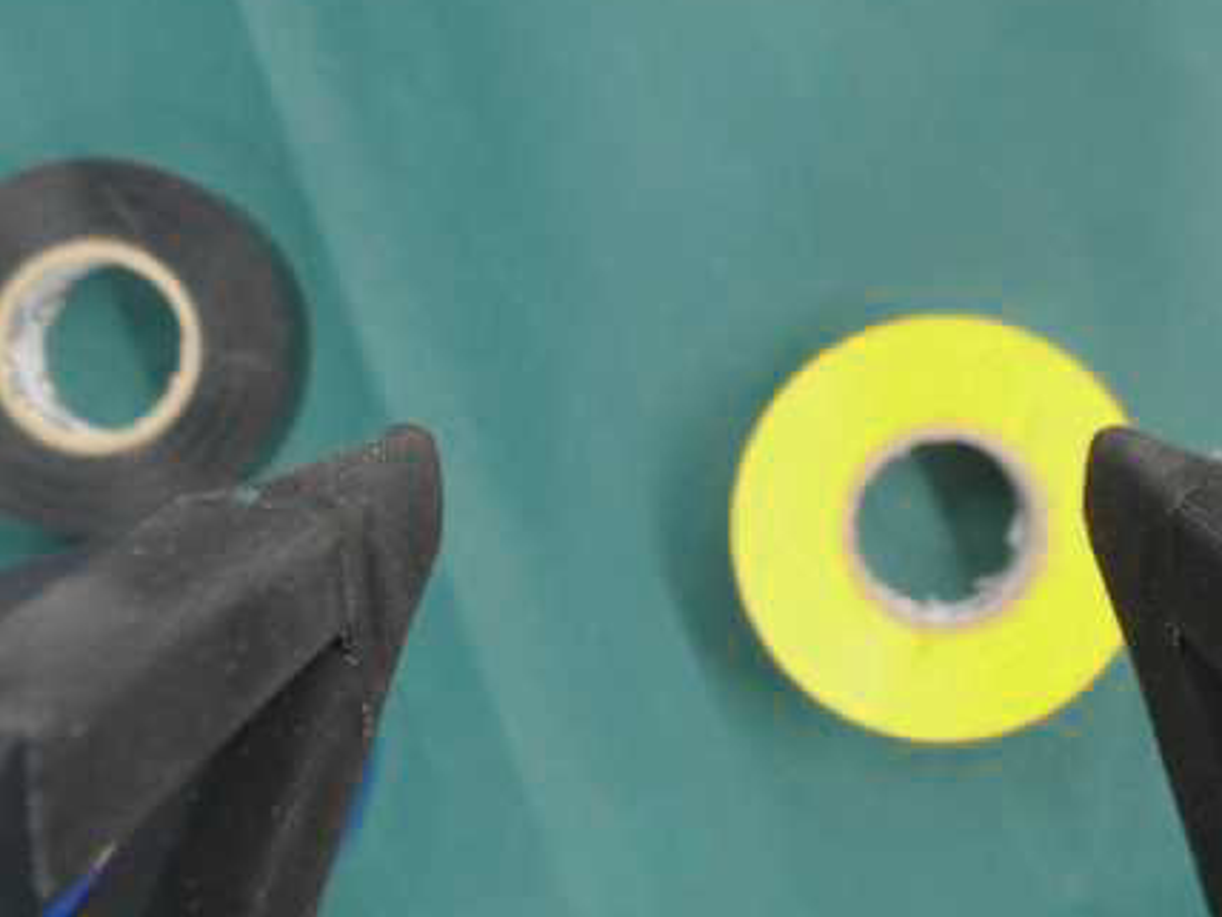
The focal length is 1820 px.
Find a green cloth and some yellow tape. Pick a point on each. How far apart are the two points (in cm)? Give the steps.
Green cloth: pixel (618, 87), depth ≈ 34.2 cm
Yellow tape: pixel (917, 672), depth ≈ 32.4 cm
Offset across the image ≈ 12.1 cm
Depth offset = 34.2 - 32.4 = 1.8 cm
Distance = sqrt(offset across the image^2 + depth offset^2) = sqrt(12.1^2 + 1.8^2) = 12.2 cm
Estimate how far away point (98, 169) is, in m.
0.322
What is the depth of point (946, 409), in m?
0.324
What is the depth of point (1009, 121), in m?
0.342
